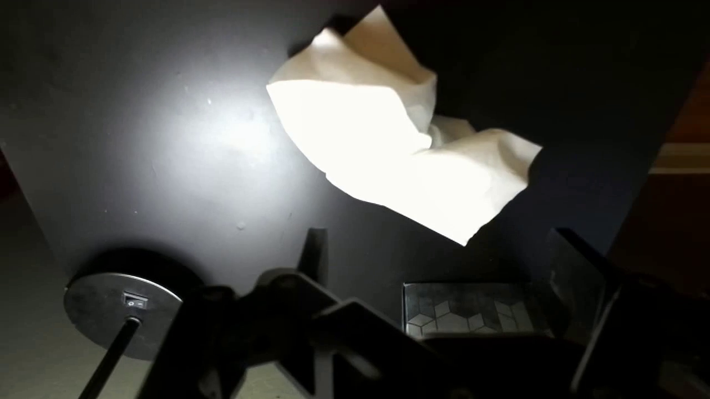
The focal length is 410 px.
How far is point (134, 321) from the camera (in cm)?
36.2
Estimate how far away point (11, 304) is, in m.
0.640
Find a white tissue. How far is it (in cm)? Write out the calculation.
Pixel: (410, 161)
Edge pixels: (304, 49), (493, 216)
Apparent span = sqrt((493 - 304)^2 + (216 - 49)^2) = 252 px
Physical span ≈ 15.8 cm
Distance = focal length * physical span / apparent span = 410 * 15.8 / 252 = 25.7 cm
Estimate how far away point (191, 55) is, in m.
0.258
